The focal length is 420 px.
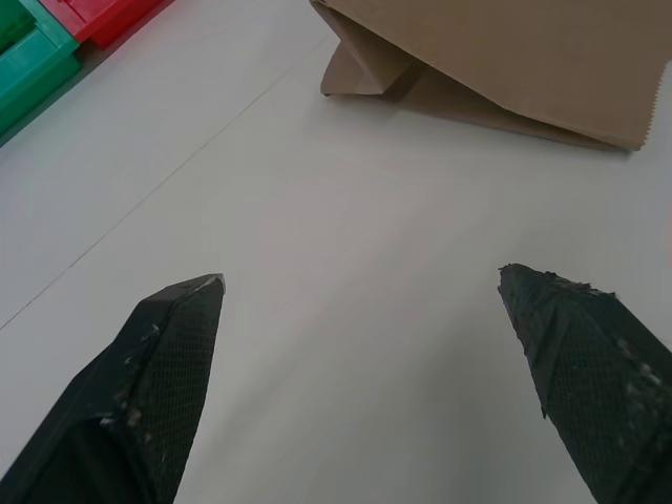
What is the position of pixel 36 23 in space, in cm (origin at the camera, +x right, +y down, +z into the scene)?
(-25.7, -19.7, 34.9)

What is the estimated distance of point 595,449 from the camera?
0.067m

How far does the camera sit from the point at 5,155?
13.85 inches

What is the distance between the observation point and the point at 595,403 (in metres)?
0.067

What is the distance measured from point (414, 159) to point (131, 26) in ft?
1.082

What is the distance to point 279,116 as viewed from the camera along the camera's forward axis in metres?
0.259

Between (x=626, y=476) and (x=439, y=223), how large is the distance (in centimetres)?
13.1

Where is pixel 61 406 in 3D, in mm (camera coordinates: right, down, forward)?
(-39, 22, 58)

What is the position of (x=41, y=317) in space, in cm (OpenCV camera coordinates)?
(-17.5, 3.8, 24.2)

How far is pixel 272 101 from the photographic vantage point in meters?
0.268

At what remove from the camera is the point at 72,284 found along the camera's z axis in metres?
0.247

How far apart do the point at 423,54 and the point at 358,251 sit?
0.290 feet

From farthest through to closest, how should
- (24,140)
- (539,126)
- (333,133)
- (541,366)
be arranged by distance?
(24,140), (333,133), (539,126), (541,366)

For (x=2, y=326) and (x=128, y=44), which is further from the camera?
(x=128, y=44)

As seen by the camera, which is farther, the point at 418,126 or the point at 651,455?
the point at 418,126

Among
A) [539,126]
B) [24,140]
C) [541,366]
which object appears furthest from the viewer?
[24,140]

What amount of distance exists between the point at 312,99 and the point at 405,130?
0.072 metres

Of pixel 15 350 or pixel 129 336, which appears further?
pixel 15 350

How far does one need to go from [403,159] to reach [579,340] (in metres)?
0.149

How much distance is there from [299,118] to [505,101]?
12.2cm

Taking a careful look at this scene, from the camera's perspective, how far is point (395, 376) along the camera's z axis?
151 millimetres

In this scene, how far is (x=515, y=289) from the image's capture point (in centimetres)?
9.4

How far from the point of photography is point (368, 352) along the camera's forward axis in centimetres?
16.3
